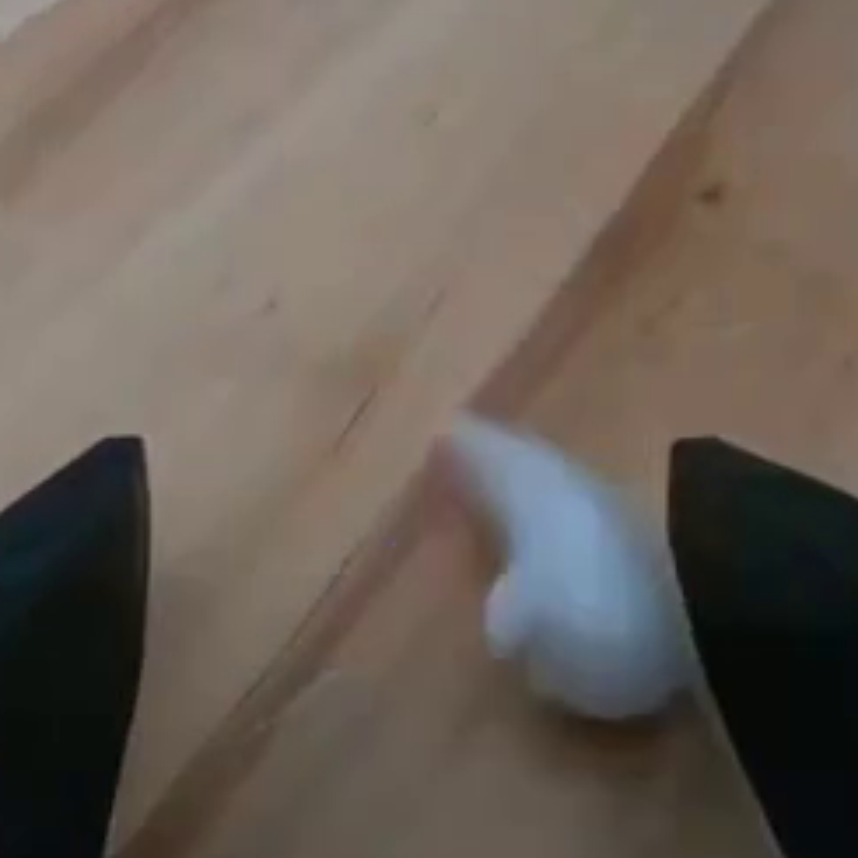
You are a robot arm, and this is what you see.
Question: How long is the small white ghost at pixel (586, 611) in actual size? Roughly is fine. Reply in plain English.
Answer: The length of the small white ghost at pixel (586, 611) is about 30mm.

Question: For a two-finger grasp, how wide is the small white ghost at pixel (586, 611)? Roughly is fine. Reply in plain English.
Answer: To grasp the small white ghost at pixel (586, 611), the gripper must open about 16mm.

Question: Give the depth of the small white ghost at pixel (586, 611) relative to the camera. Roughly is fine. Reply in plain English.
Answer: As far as I can tell, the small white ghost at pixel (586, 611) is 109mm from the camera.

